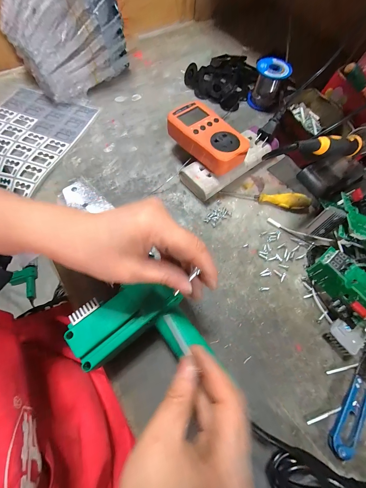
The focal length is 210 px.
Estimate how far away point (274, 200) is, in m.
0.32
